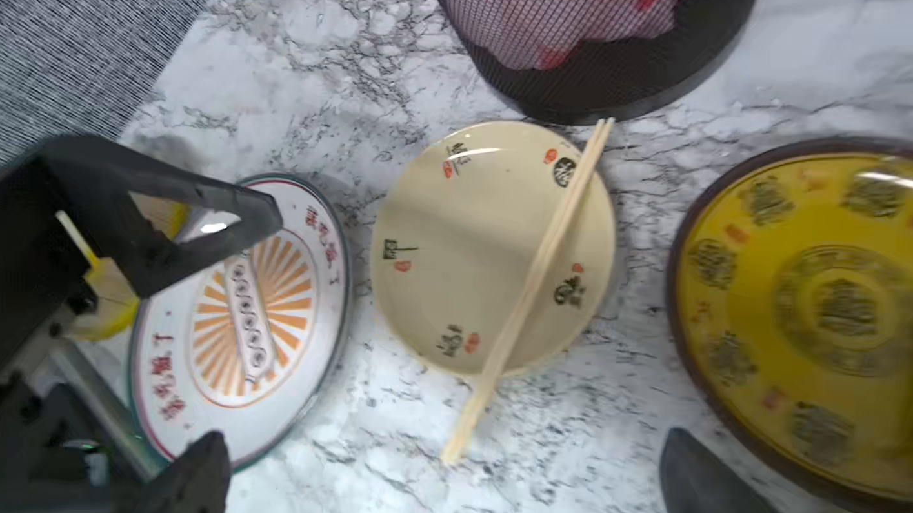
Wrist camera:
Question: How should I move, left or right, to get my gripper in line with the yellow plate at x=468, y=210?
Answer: For alignment with the yellow plate at x=468, y=210, the direction of travel is right.

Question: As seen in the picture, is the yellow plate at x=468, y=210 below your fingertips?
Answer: No.

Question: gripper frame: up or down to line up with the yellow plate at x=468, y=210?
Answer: To aim directly at the yellow plate at x=468, y=210, the end effector must shift, in its own frame, down.

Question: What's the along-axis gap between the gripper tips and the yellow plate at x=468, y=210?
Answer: Only counting the approach direction, the yellow plate at x=468, y=210 is forward of the fingertip plane by 8.0 in.

